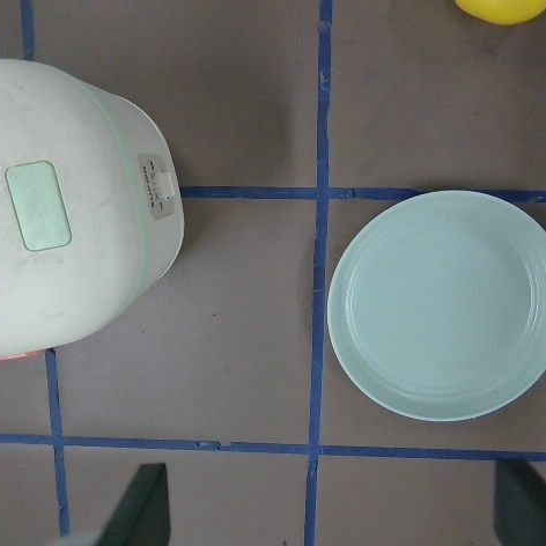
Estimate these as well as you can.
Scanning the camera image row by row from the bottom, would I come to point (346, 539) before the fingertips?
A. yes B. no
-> A
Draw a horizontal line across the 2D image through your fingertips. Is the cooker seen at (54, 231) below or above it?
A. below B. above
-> B
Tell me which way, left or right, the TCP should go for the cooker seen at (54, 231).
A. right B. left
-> B
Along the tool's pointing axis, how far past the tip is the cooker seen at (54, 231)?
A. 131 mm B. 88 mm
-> A
